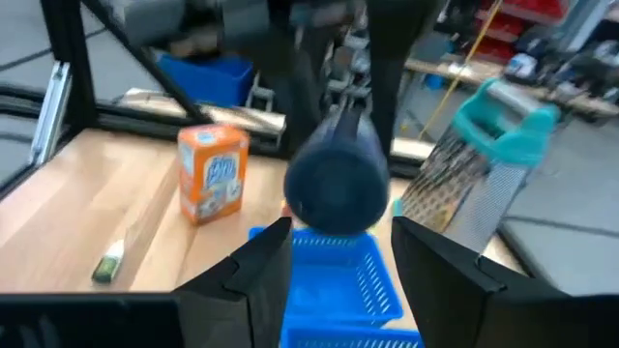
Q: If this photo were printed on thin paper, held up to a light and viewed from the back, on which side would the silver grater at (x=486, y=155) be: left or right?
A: left
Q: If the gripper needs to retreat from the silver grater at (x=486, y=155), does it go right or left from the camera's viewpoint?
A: left
